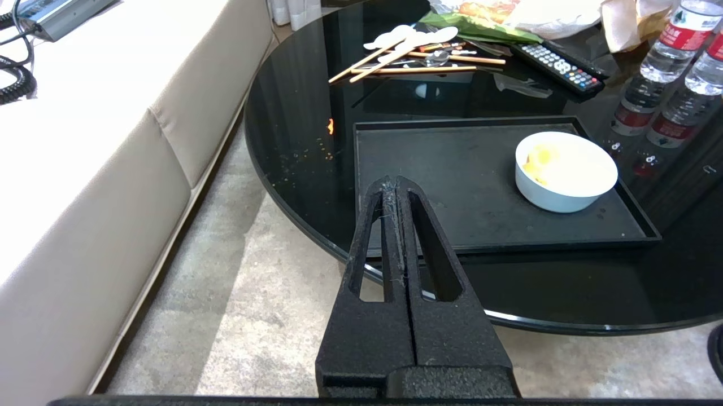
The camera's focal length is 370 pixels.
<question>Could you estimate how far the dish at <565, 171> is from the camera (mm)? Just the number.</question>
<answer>512</answer>
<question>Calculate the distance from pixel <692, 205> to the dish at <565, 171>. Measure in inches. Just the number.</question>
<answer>6.6</answer>
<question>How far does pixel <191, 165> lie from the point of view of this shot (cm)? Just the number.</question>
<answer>92.7</answer>
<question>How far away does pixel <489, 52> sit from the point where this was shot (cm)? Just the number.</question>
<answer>76.9</answer>
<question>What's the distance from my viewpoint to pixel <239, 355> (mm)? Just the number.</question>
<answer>820</answer>
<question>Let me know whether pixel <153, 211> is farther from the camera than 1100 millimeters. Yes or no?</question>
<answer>No</answer>
